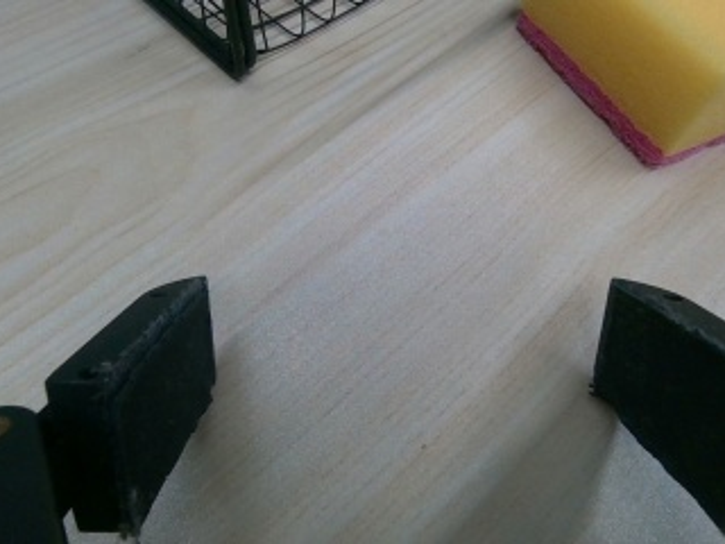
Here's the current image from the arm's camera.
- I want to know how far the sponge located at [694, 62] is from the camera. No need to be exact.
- About 0.11 meters
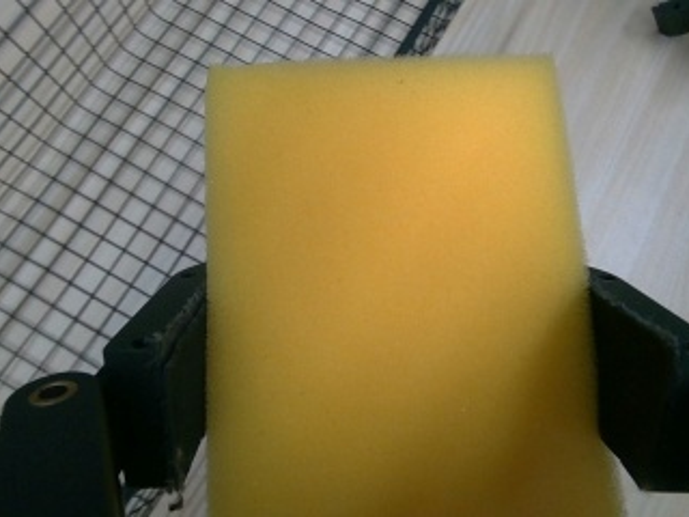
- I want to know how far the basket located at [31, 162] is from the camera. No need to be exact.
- About 0.24 meters
